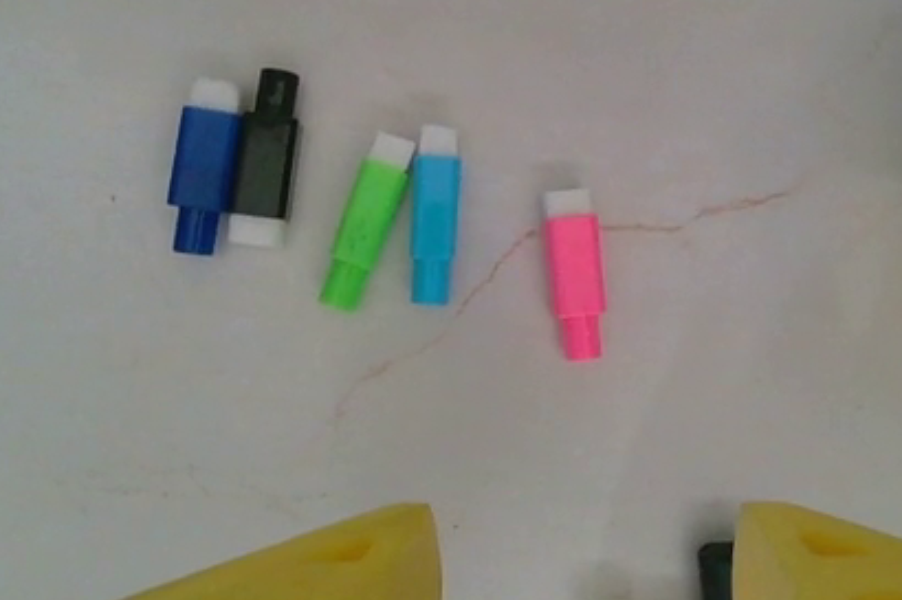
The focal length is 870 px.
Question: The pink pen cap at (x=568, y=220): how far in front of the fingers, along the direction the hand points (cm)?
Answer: 11.9 cm

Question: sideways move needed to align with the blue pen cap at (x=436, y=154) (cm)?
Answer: left by 3.4 cm

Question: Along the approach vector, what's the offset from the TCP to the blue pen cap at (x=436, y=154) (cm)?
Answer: 12.0 cm

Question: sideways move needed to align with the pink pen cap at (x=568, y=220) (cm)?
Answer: left by 0.4 cm

